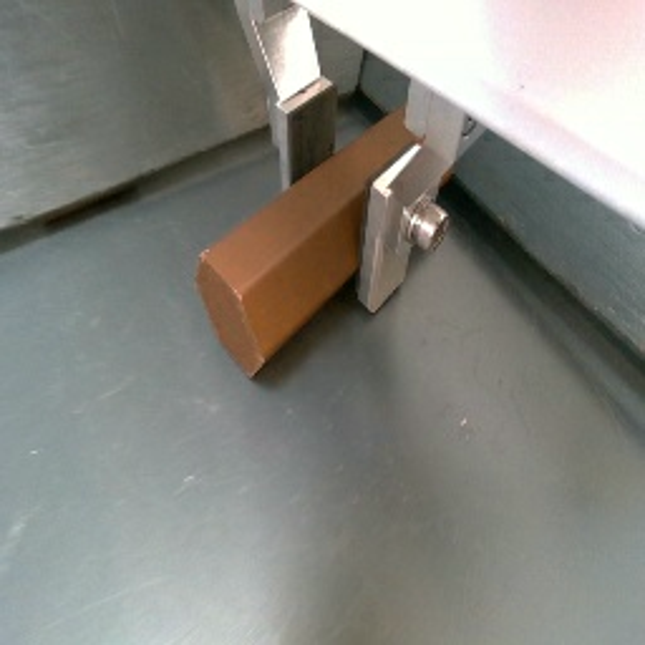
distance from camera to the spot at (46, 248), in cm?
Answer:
Around 15.3 cm.
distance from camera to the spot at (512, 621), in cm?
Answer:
Around 9.6 cm.
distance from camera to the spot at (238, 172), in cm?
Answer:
Around 18.1 cm.
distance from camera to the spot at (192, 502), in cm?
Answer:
Around 10.7 cm.
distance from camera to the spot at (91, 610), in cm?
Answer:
Around 9.4 cm.
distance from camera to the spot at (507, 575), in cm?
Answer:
Around 10.1 cm.
